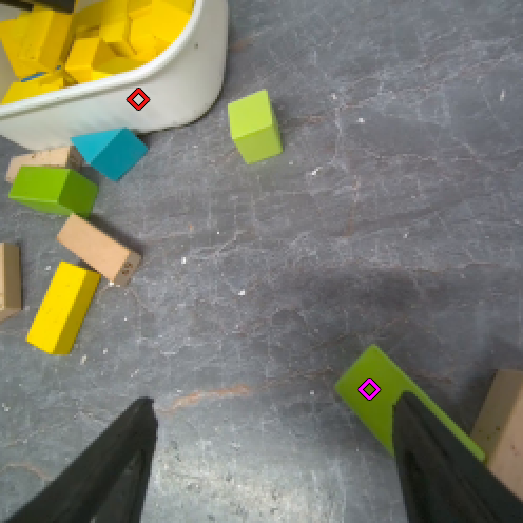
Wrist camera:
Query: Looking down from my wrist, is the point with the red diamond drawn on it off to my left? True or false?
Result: true
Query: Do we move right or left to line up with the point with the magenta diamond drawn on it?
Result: right
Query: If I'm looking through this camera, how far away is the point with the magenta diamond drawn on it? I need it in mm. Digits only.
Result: 137
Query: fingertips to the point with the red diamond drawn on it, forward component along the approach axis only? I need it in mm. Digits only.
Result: 176
